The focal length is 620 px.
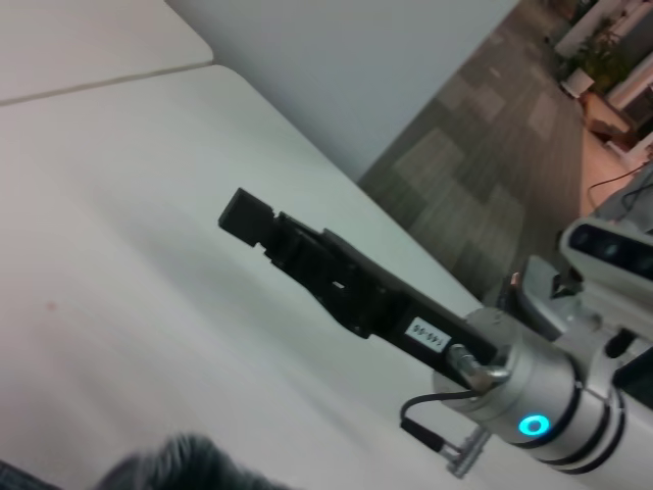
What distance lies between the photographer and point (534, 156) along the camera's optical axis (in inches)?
149.03

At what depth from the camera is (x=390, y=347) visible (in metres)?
0.515

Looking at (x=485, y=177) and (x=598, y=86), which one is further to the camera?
(x=598, y=86)

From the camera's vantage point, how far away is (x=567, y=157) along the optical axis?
430.4 cm

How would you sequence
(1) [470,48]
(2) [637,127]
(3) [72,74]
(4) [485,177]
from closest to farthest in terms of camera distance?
1. (3) [72,74]
2. (1) [470,48]
3. (4) [485,177]
4. (2) [637,127]

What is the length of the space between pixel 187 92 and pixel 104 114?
0.115m

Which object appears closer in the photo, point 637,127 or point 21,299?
point 21,299

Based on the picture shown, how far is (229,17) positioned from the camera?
0.682 metres

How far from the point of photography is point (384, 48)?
630 mm

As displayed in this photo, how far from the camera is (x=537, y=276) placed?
194.8cm

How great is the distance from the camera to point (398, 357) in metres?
0.512

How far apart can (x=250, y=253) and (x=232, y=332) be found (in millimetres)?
85

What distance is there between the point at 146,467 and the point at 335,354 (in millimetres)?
181

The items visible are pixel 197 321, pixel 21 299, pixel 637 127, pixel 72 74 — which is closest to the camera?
pixel 21 299

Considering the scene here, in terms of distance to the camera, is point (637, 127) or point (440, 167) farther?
point (637, 127)

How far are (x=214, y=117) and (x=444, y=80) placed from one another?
9.02 inches

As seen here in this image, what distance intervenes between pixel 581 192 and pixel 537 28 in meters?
3.490

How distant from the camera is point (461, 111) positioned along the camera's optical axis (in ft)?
11.522

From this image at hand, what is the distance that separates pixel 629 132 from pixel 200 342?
6.331 metres

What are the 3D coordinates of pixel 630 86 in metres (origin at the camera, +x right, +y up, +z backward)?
(3.035, 1.588, -6.146)

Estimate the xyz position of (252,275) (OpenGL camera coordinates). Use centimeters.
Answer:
(-5.1, -2.0, -47.0)

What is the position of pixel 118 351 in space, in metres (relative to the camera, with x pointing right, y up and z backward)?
(-0.114, -0.059, -0.355)

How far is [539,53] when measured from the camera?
6.239 metres
